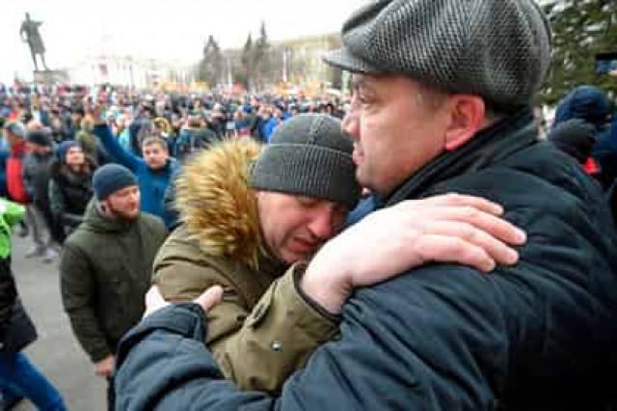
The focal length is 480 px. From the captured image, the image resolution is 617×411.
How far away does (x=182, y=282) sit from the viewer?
131cm

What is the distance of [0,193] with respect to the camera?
7.50m

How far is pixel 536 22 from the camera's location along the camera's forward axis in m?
0.85

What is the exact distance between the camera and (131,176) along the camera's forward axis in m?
3.38

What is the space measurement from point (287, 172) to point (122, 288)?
2.03 m

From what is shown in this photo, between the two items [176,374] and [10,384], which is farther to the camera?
[10,384]

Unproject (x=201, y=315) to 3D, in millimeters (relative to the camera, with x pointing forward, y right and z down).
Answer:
(1091, -243, 247)

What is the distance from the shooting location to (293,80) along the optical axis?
68375 millimetres

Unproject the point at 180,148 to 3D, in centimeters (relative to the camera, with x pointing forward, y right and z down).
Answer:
(884, -233, -105)

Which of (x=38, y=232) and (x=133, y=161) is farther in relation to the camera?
(x=38, y=232)

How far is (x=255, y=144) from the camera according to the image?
69.7 inches

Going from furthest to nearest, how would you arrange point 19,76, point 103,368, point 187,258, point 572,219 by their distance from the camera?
point 19,76, point 103,368, point 187,258, point 572,219

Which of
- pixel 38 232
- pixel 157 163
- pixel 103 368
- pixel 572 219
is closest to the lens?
pixel 572 219

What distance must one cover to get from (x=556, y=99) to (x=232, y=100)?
2990cm

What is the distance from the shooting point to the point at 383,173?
94cm

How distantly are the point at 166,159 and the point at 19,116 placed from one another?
10532 mm

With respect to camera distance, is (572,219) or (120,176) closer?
(572,219)

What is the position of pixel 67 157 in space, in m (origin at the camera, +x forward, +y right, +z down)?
(5.53, -2.76, -0.55)

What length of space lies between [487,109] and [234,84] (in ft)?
229

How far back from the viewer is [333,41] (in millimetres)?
75438

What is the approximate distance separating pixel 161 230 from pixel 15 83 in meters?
39.0

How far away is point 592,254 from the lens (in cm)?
78

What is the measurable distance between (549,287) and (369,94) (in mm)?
452
